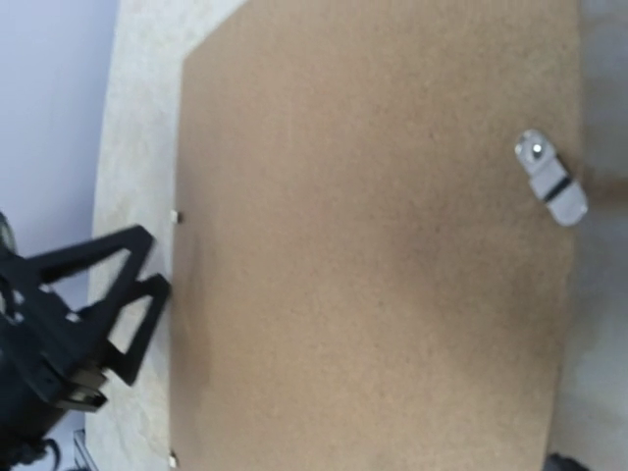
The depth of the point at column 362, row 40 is 20.8 centimeters.
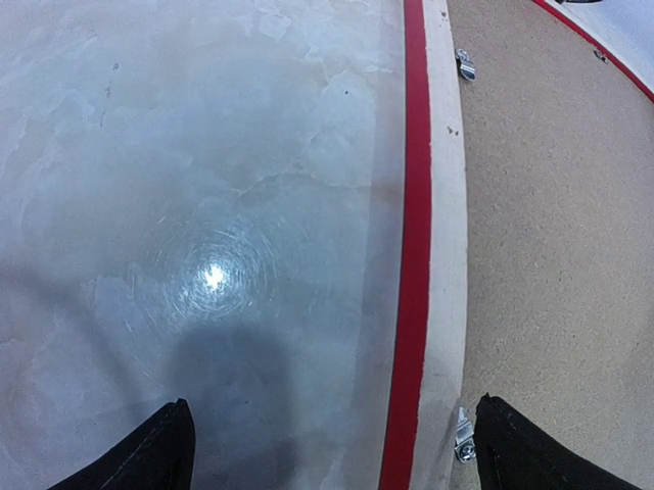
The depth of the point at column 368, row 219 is 13.1 centimeters.
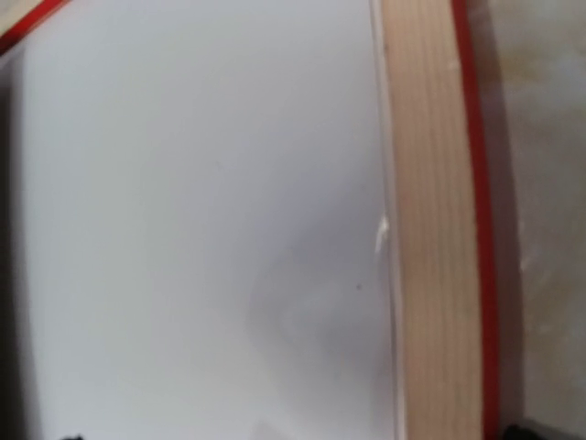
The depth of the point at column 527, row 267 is 10.0 centimeters.
